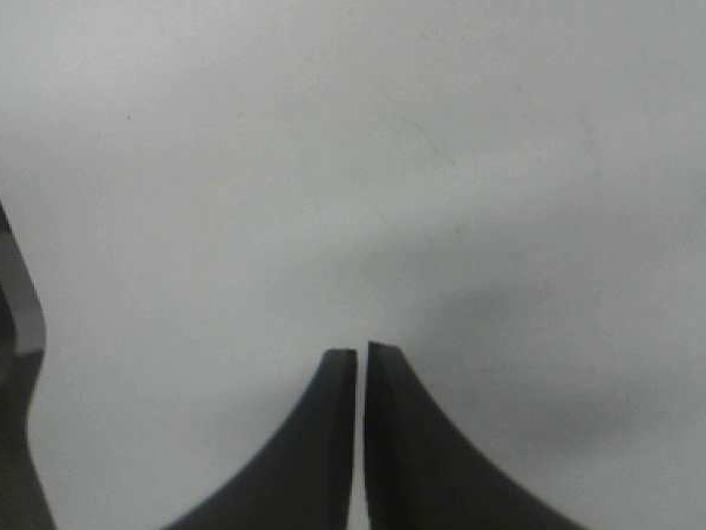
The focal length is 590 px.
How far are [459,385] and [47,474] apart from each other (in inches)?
6.86

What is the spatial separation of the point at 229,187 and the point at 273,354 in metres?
0.071

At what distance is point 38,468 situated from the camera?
0.249 m

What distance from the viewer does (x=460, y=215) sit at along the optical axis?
234mm

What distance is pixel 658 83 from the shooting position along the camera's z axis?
0.225 metres

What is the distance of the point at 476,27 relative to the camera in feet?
0.718

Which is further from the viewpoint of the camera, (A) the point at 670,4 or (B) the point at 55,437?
(B) the point at 55,437

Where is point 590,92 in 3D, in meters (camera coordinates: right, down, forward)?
(0.092, -0.067, 0.225)

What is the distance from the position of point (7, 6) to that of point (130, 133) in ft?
0.204

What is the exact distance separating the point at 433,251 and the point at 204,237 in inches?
3.60

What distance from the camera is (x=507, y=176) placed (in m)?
0.231

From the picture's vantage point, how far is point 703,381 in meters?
0.253

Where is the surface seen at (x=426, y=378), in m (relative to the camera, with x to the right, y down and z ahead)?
(0.031, 0.047, 0.248)

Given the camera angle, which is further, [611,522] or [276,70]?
[611,522]

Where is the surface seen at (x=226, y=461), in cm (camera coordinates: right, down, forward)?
(-5.3, 8.2, 25.2)

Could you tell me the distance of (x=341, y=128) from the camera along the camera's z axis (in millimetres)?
225

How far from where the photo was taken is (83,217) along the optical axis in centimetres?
23.0

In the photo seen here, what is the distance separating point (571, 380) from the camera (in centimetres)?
25.0

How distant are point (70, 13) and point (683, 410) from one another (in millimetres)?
294

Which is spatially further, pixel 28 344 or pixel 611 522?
pixel 611 522

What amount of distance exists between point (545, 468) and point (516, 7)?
0.624 ft
